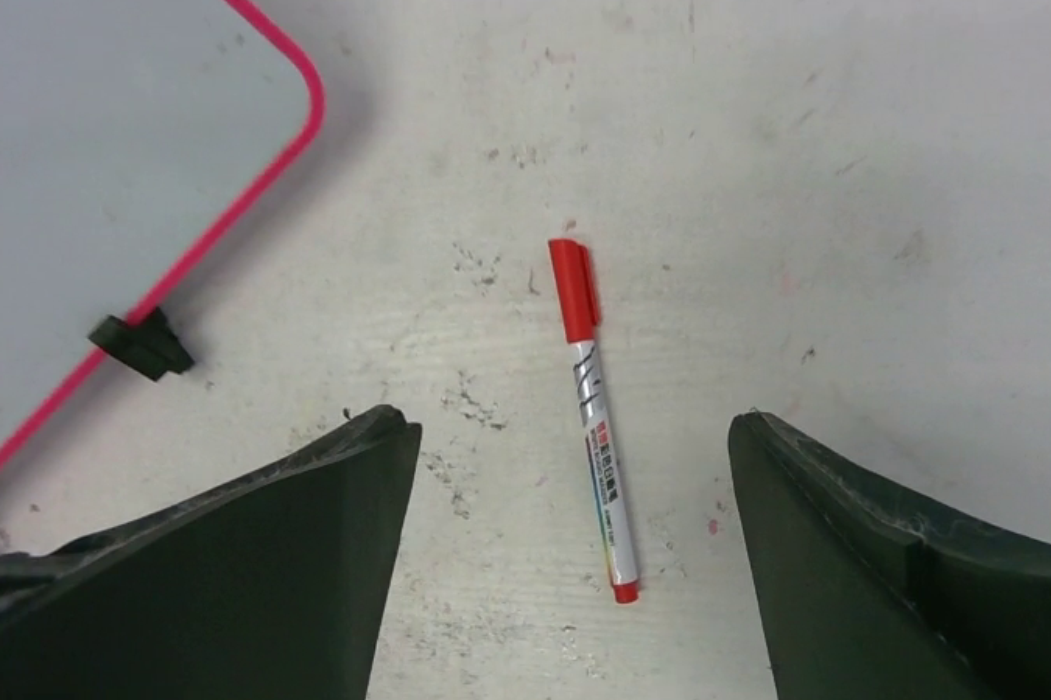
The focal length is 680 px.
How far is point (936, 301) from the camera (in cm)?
24.9
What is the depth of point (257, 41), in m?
0.245
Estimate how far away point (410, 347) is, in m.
0.285
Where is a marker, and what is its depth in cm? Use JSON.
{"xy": [572, 266], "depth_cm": 26.8}
